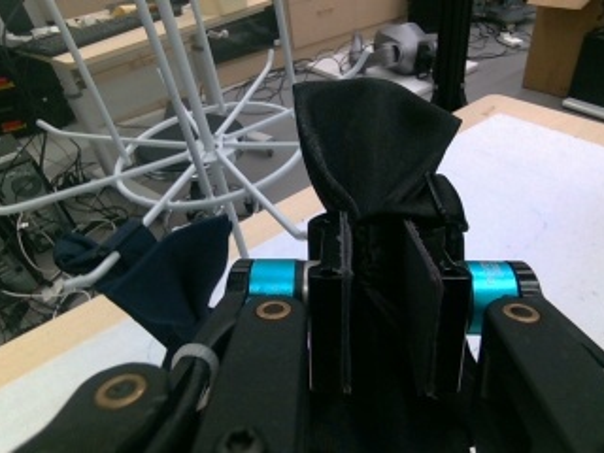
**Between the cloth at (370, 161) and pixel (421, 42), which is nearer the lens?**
The cloth at (370, 161).

